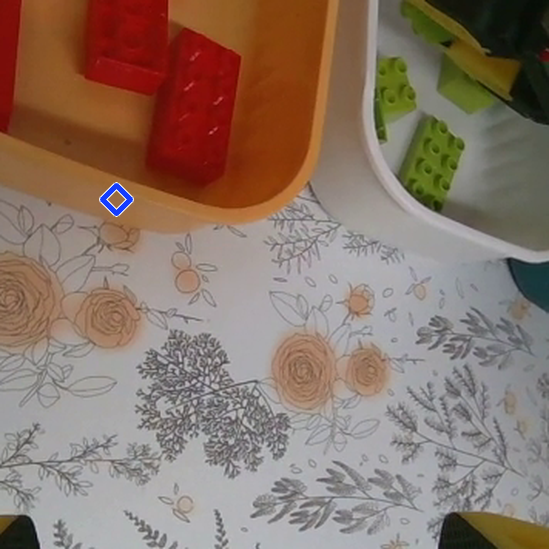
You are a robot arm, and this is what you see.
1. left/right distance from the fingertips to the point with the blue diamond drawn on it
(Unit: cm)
left by 4.2
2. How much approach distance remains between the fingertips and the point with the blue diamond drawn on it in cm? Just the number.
14.4
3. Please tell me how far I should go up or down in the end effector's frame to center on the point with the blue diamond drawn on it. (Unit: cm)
up by 1.7
